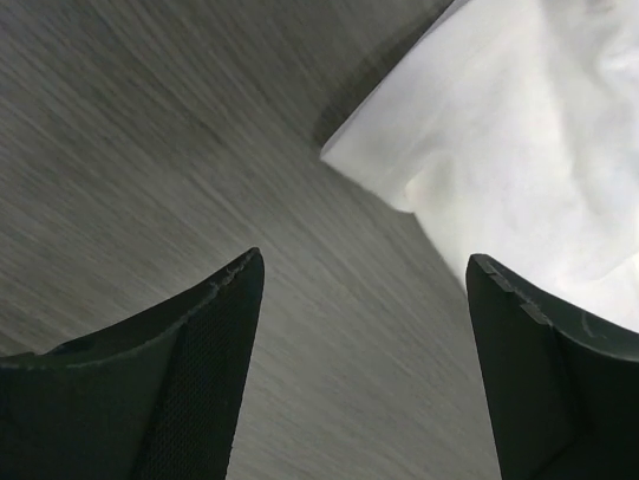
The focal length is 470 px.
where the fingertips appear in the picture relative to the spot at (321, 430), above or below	above
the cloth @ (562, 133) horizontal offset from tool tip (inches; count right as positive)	+3.6
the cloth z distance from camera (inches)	8.6
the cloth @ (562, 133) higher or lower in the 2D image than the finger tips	higher
